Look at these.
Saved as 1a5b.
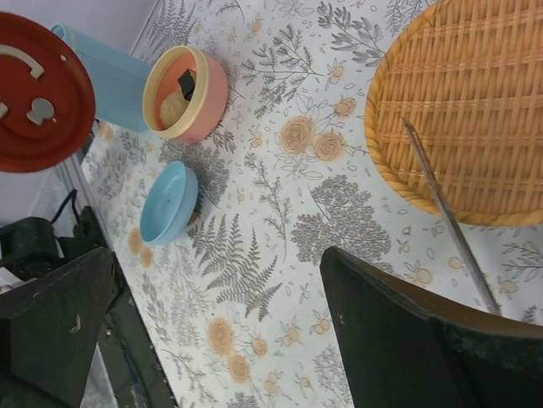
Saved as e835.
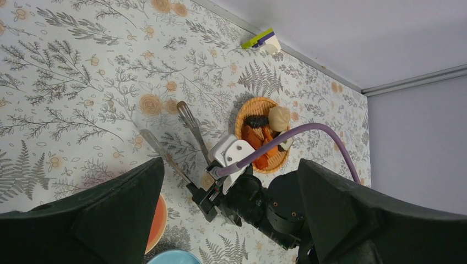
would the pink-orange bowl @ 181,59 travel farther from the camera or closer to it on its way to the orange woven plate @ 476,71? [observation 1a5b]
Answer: Closer.
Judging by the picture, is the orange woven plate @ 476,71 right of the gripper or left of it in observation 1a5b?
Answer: Right.
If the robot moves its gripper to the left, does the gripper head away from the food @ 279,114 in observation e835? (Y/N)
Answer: Y.
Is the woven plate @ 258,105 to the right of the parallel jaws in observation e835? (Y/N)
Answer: Y.
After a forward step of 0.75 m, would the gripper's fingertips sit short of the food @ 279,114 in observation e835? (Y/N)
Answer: N.
